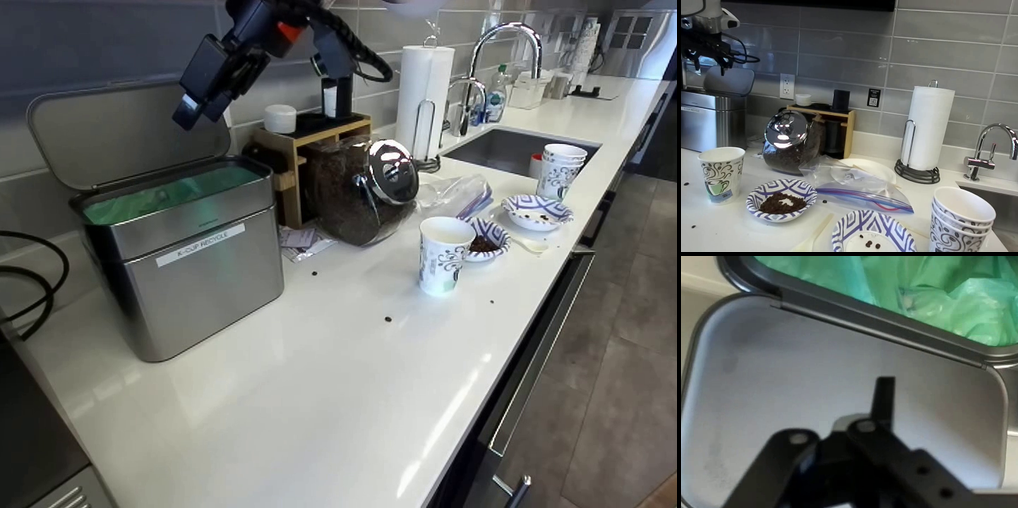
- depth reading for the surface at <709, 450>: 203 mm
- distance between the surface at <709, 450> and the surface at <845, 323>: 99 mm
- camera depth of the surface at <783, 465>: 106 mm
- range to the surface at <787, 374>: 225 mm
